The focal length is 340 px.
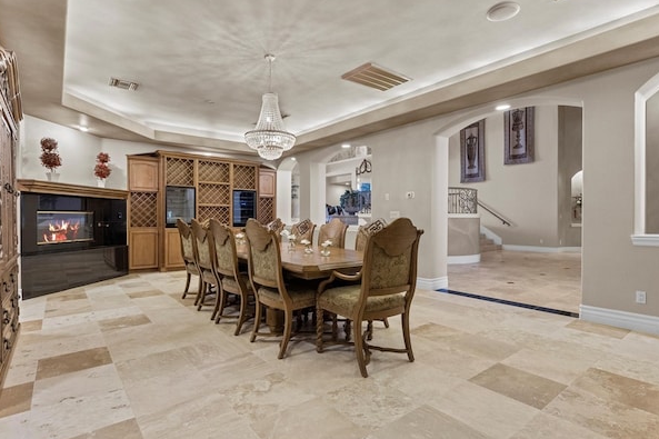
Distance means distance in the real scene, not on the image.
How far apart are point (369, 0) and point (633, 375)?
3444 millimetres

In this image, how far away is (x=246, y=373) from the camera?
2.36 metres

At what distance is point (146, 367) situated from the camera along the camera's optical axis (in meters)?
2.47

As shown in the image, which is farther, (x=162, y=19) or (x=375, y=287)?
(x=162, y=19)

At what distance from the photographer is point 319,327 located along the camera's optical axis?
109 inches

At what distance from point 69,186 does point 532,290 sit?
6.99 m

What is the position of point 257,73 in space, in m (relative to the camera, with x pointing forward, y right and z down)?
(4.33, -0.92, -1.85)

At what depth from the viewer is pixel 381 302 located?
8.24 ft

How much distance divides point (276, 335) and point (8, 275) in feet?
6.93

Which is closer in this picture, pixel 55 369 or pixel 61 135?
pixel 55 369

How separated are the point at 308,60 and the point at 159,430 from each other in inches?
147

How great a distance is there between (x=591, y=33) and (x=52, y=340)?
5774mm

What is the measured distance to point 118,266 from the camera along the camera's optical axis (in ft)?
19.9

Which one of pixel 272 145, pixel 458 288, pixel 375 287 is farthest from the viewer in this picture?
pixel 458 288

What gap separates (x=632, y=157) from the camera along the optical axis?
11.0 feet

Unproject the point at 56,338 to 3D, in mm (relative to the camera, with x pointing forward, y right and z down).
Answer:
(3041, -2477, 1078)

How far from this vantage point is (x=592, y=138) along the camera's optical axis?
3613mm

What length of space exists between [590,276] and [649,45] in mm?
2214

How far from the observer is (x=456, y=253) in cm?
809

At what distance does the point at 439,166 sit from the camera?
5.27 metres

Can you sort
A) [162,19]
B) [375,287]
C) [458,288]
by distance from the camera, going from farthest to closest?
[458,288] → [162,19] → [375,287]

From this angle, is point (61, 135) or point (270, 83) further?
point (61, 135)

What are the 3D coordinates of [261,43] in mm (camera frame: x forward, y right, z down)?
(3541, -704, -1820)
